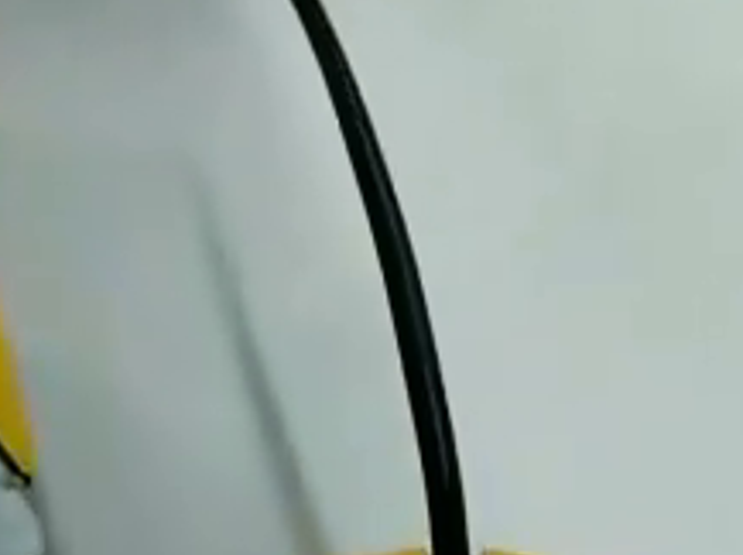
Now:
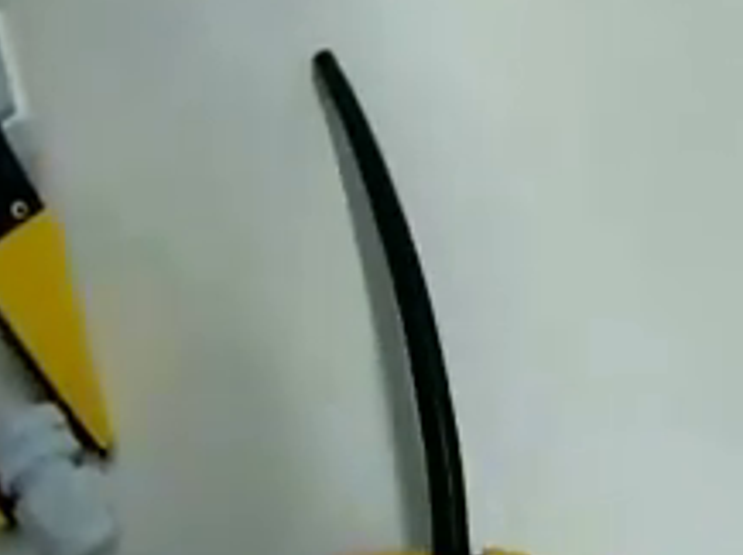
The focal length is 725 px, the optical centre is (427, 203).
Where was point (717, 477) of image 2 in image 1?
[578, 455]
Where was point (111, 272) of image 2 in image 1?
[133, 359]
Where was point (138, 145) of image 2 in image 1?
[138, 265]
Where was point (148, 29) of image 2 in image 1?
[129, 173]
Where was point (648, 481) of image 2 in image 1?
[529, 462]
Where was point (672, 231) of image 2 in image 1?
[531, 291]
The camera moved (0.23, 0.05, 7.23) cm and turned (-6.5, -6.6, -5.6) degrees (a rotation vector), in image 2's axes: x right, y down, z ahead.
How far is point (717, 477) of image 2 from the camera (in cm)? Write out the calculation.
Match in image 1: (578, 455)
Lens distortion: too large to triangulate
Depth by eye: about 13.5 cm
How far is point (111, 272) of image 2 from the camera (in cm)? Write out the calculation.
Match in image 1: (133, 359)
Lens distortion: too large to triangulate
Depth by eye: about 16.3 cm
